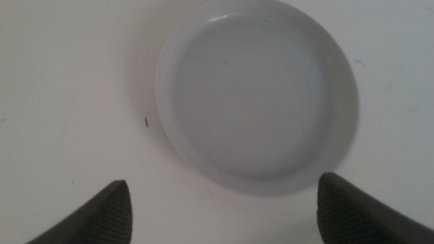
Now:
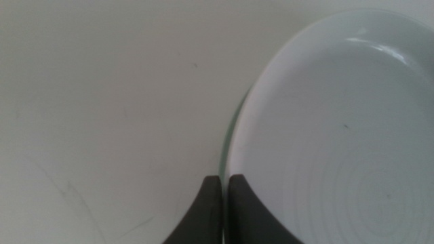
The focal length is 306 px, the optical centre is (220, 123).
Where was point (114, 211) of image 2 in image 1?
out of view
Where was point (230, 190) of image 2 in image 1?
on the gripper
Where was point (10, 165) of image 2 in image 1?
out of view
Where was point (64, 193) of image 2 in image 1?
out of view
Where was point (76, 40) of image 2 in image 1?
out of view
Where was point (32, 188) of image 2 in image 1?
out of view
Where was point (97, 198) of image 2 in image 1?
out of view
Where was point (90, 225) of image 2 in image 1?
out of view
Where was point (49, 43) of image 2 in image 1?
out of view
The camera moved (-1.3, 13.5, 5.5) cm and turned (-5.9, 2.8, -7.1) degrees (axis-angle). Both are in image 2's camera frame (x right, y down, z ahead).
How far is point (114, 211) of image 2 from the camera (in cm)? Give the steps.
In image 1: out of view, so can't triangulate
Depth ≈ 15.8 cm
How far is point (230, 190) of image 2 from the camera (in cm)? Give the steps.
In image 1: it moves with the camera, so can't triangulate
Depth ≈ 10.2 cm
